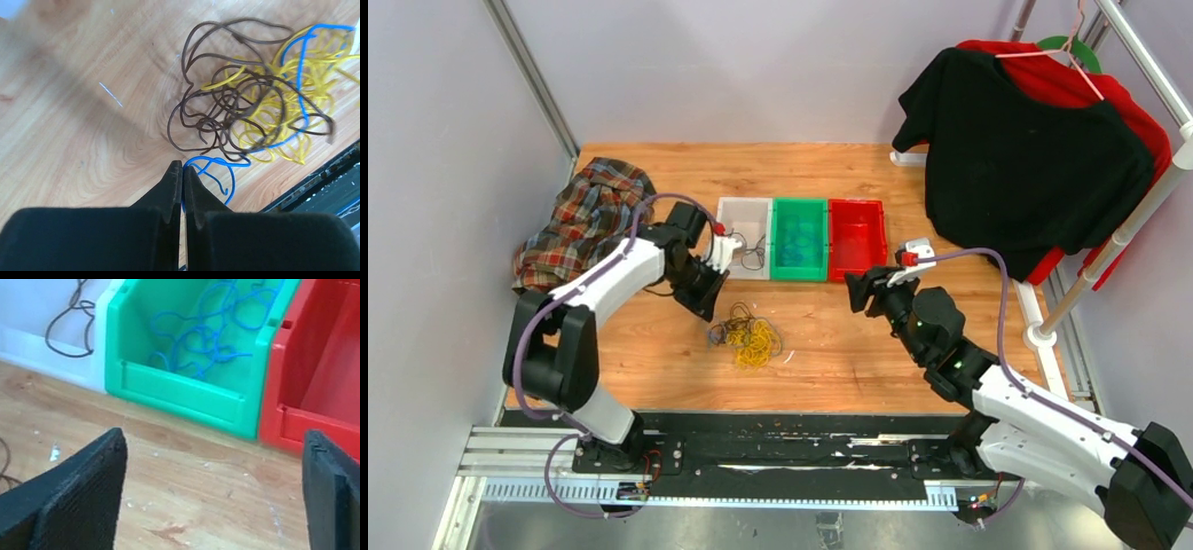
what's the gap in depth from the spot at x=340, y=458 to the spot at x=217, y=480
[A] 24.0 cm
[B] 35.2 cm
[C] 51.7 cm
A

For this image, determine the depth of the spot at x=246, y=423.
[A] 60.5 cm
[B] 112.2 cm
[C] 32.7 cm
C

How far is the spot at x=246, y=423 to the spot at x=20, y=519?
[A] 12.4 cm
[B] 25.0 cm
B

